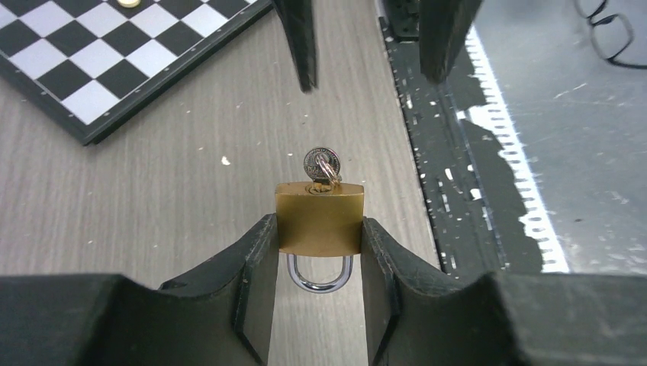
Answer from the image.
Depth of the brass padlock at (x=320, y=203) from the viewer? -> Looks like 5.2in.
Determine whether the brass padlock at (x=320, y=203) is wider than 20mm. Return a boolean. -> true
